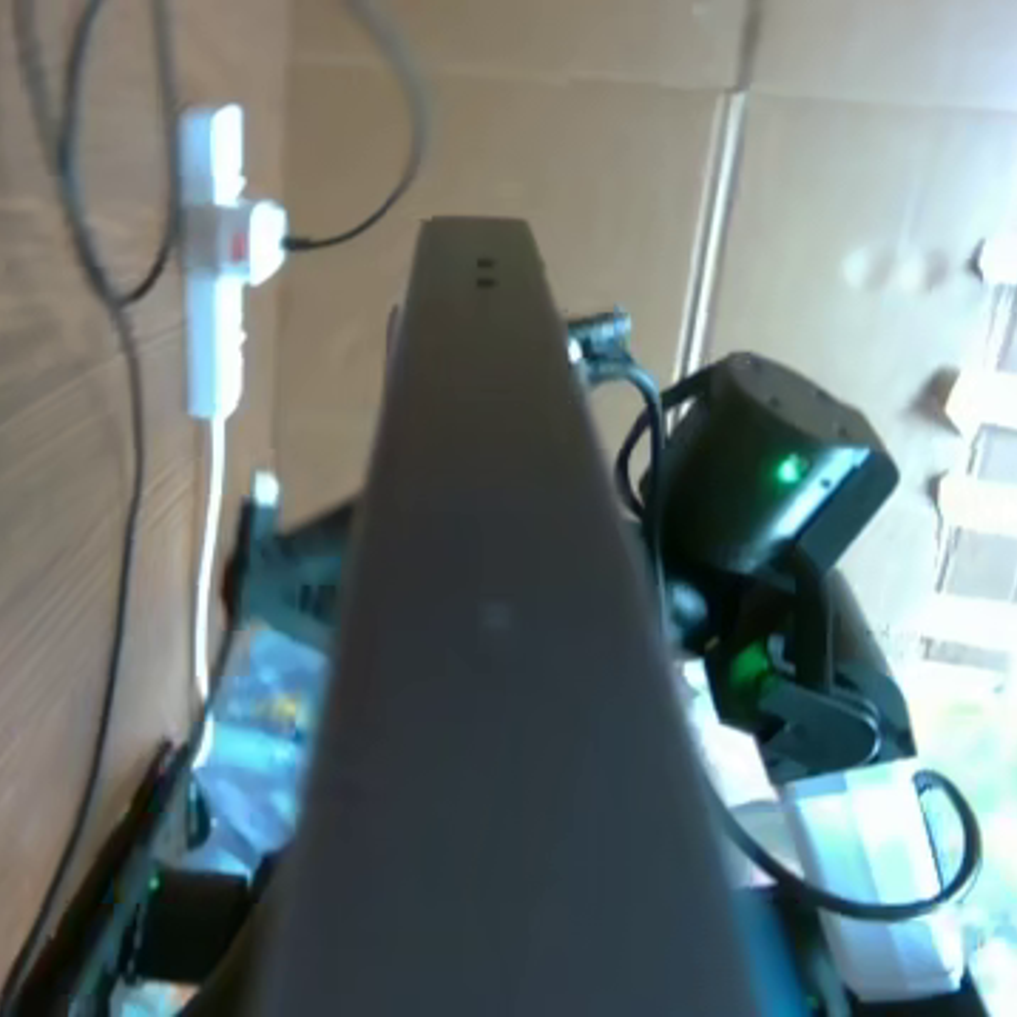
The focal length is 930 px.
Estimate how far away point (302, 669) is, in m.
1.110
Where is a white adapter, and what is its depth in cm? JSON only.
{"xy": [231, 254], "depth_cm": 59.1}
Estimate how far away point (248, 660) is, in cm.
110.0
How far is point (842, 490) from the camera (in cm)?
32.5
